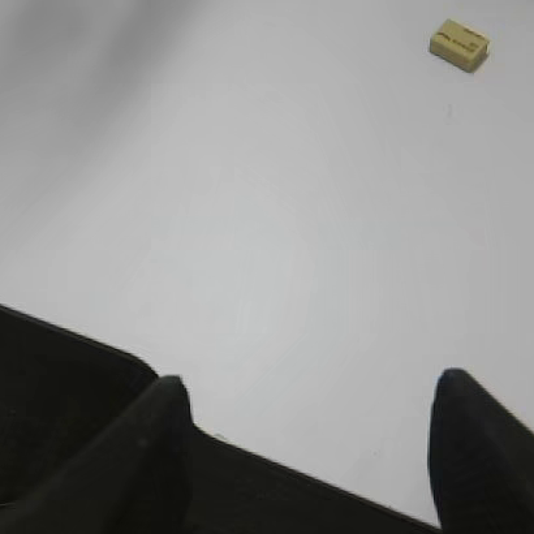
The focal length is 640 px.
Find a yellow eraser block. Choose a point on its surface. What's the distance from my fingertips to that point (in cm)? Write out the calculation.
Where the fingertips would meet: at (314, 422), depth ~ 12.1 cm
Yellow eraser block: at (457, 44), depth ~ 39.6 cm
Ahead = object depth - fingertip depth = 39.6 - 12.1 = 27.5 cm
Right of the fingertips ~ 8.6 cm
Down from the fingertips ~ -17.6 cm
Total distance = sqrt(ahead**2 + right**2 + down**2) = sqrt(27.5**2 + 8.6**2 + (-17.6)**2) = 33.8 cm
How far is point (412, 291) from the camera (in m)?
0.340
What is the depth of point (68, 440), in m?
1.001
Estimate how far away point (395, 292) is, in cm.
34.0
